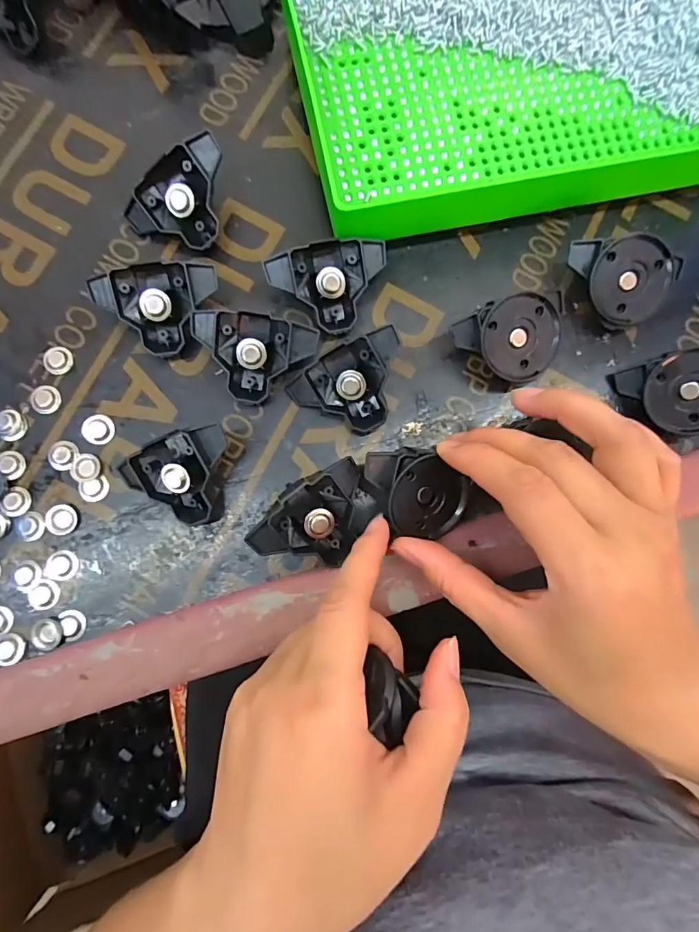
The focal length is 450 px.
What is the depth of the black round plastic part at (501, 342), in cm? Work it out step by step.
Endpoints: (450, 331), (561, 331)
True size ~ 5.7 cm
Apparent size = 561 - 450 = 111 px
Depth = focal length * true size / apparent size = 450 * 5.7 / 111 = 23.1 cm
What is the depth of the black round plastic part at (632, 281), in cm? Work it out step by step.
Endpoints: (567, 264), (682, 264)
True size ~ 6.1 cm
Apparent size = 682 - 567 = 115 px
Depth = focal length * true size / apparent size = 450 * 6.1 / 115 = 23.9 cm
